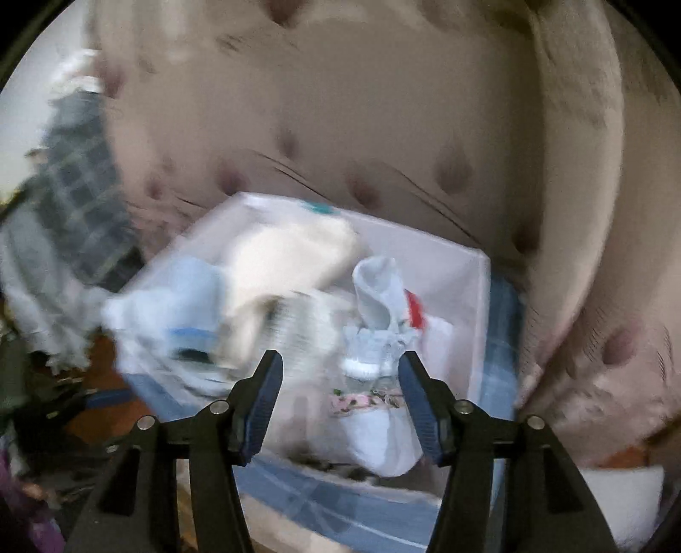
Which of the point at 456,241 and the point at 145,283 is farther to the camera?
the point at 456,241

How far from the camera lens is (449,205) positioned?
1.159 ft

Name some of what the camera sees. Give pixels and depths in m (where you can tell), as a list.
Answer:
- box [446,259]: 0.251 m
- grey-blue garment [376,306]

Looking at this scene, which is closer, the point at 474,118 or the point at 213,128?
the point at 474,118

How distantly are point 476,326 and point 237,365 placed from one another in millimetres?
182

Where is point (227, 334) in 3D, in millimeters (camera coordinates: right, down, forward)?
(-89, 36, 193)

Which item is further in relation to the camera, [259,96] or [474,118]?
[259,96]

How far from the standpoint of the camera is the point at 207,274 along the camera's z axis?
219 mm

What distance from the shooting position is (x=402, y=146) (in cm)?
32.1

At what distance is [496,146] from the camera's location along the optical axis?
9.47 inches

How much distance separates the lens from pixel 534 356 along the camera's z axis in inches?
8.59

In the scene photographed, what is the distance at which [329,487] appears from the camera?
0.593 ft

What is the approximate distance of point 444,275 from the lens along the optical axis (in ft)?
0.868

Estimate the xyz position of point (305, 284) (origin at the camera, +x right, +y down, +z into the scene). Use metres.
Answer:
(-0.029, -0.004, 0.223)

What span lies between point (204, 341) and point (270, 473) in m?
0.131

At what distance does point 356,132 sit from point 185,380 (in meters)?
0.382

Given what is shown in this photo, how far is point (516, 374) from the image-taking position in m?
0.252

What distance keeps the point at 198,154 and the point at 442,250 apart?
49.8cm
